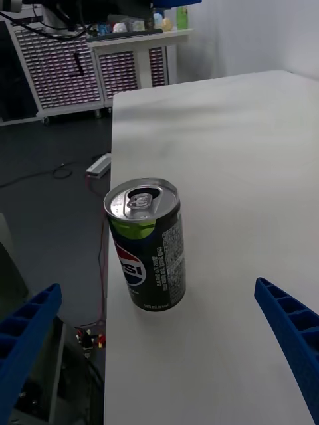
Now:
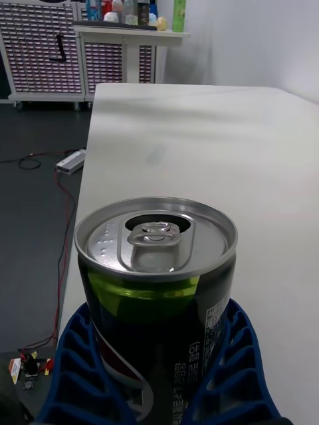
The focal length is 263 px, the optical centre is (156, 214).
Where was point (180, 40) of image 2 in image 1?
[186, 36]
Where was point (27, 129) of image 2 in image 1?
[56, 142]
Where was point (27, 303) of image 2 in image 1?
[76, 294]
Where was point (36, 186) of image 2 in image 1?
[71, 192]
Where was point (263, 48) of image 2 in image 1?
[264, 33]
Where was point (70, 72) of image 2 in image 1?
[88, 82]
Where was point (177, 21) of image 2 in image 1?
[180, 19]
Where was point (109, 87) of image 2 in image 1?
[126, 96]
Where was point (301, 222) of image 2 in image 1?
[280, 186]
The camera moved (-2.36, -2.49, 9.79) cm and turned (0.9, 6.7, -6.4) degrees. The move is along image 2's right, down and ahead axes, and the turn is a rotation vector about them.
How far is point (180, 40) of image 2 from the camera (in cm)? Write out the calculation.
Match in image 1: (186, 36)
Lens distortion: too large to triangulate
Depth ≈ 138.6 cm
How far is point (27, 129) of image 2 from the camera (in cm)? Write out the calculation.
Match in image 1: (56, 142)
Lens distortion: small
With the camera's turn undone = (56, 142) rotated by (-0.9, -6.7, 6.4) degrees = (29, 130)
Shift in x = 29 - 27 = 2 px, too small to triangulate
Depth ≈ 263.3 cm
